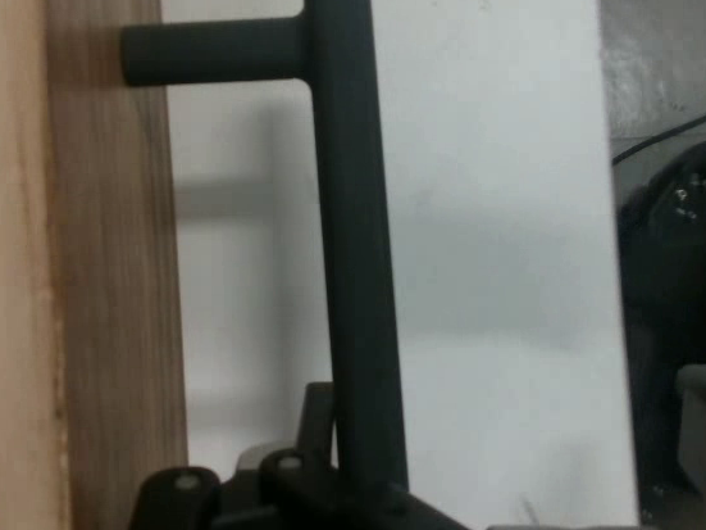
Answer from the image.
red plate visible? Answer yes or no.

No.

